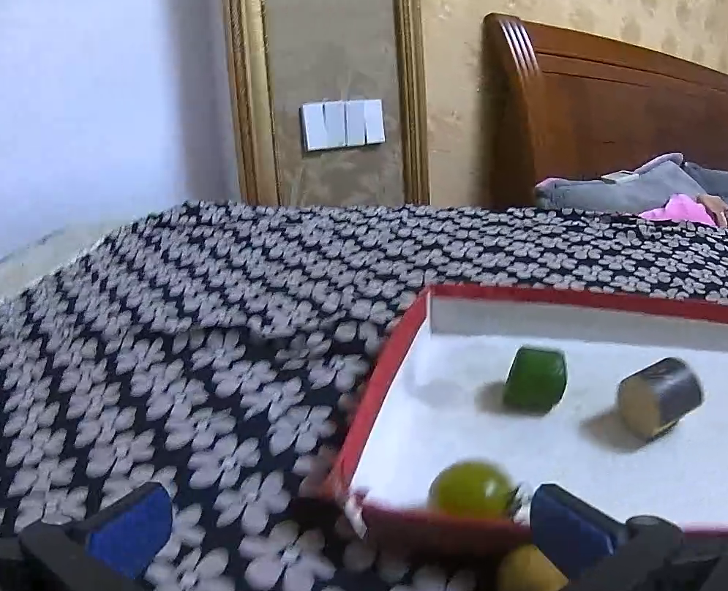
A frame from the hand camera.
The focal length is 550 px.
What distance is pixel x=678, y=214 from the camera at?
=> 0.946 m
How far off is pixel x=677, y=9 from whoever took this picture?
=> 1.576 m
1 m — is pixel x=685, y=253 closer than that to the camera?
=> Yes
Find how much deeper pixel x=693, y=23 is than pixel x=222, y=245 in this image.
=> 1.062 m
